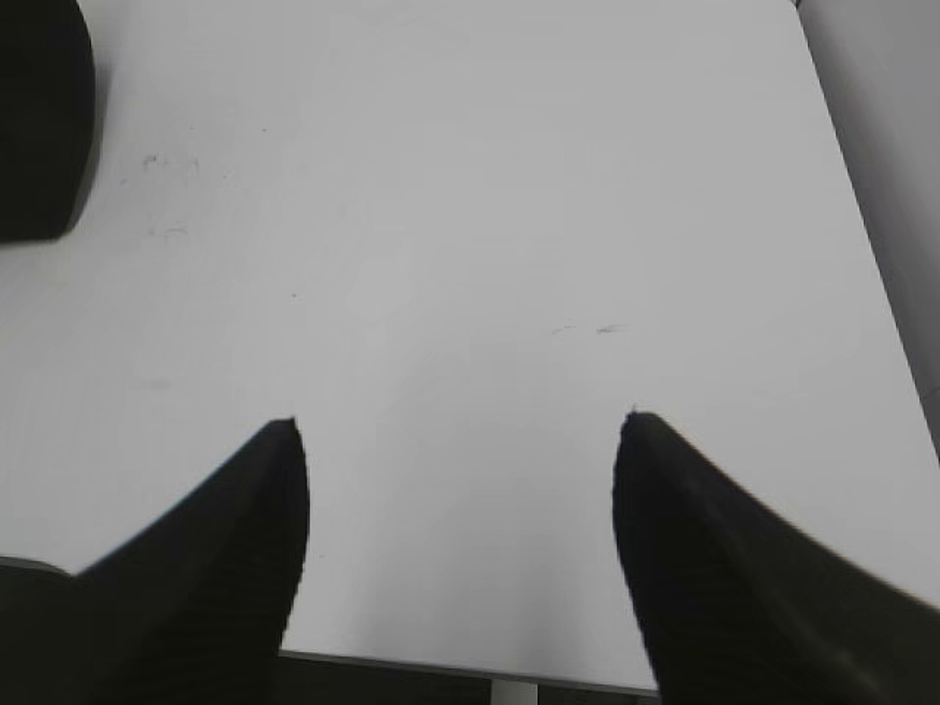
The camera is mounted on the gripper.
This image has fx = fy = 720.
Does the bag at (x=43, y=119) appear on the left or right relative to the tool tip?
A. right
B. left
B. left
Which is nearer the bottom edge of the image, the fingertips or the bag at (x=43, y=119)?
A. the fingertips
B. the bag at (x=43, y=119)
A. the fingertips
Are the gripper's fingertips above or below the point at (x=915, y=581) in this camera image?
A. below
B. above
B. above
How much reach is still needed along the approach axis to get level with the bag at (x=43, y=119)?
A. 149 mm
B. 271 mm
B. 271 mm
